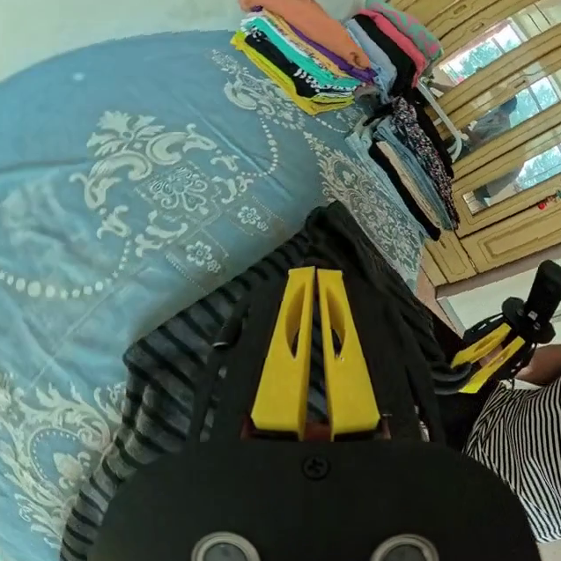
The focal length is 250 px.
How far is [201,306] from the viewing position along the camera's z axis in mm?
336

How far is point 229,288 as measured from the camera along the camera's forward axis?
366 mm

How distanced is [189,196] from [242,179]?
130mm

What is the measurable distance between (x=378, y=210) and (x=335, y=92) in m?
0.515

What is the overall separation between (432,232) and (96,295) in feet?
3.400

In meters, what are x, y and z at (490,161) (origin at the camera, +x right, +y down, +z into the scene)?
(1.490, -0.883, 1.245)

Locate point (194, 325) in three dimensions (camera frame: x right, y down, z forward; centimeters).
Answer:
(-11.8, 6.0, 32.6)

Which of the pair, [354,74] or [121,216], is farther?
[354,74]

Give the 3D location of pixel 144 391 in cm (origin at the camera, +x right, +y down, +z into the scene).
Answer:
(-17.6, 13.8, 27.5)

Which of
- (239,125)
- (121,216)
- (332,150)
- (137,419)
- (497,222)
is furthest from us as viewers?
(497,222)

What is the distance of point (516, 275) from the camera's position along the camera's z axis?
59.18 inches

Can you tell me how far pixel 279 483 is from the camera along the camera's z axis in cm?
4.4

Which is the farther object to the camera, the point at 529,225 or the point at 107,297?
the point at 529,225

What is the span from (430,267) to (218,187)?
226.6 centimetres

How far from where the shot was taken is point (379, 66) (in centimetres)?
84.6

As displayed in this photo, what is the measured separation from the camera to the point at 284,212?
537 mm

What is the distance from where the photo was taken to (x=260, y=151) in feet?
1.838

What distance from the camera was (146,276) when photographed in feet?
1.161

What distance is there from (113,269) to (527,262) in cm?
260.8

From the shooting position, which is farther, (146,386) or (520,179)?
(520,179)

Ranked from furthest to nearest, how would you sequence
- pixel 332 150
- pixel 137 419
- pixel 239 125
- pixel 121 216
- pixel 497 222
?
pixel 497 222, pixel 332 150, pixel 239 125, pixel 121 216, pixel 137 419

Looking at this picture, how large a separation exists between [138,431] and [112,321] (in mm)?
152

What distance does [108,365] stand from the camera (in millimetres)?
288
